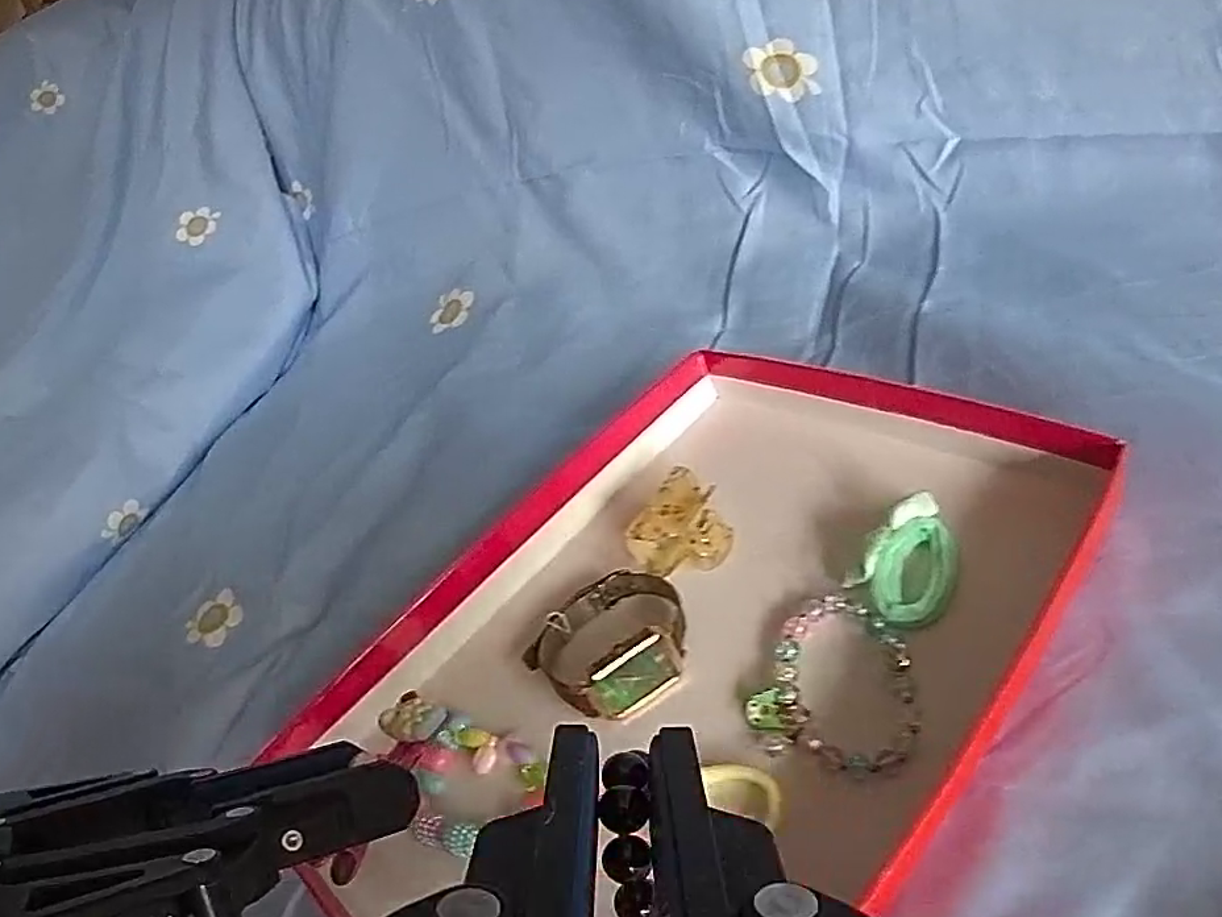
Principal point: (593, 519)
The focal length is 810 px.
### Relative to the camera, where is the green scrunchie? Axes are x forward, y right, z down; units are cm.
(27.6, 10.7, 0.1)

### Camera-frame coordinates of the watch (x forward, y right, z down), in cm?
(27.3, 1.0, 4.4)

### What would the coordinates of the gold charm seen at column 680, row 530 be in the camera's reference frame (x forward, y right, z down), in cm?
(30.6, 2.5, -0.3)

